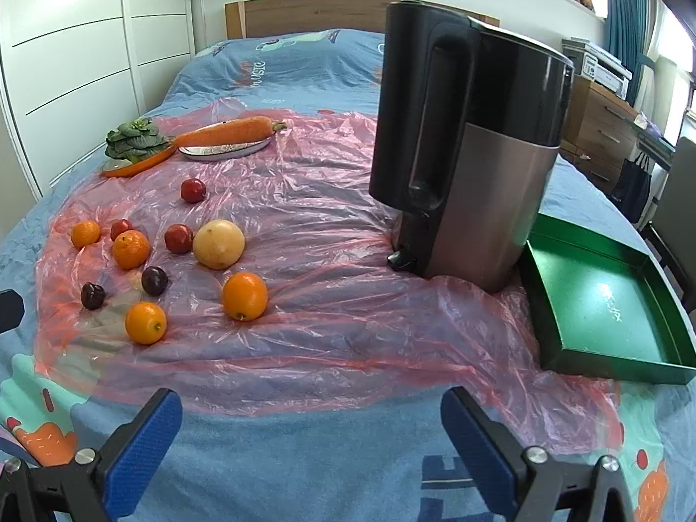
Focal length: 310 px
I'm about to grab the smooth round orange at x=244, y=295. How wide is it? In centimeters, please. About 4 centimeters across.
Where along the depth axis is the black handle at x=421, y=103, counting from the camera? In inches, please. It's roughly 6 inches from the lens.
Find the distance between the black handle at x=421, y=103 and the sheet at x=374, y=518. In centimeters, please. Best guess: 25 centimeters.
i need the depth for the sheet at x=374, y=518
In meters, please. 0.15 meters or so.
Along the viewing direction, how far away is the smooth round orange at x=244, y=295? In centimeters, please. It's 24 centimeters away.
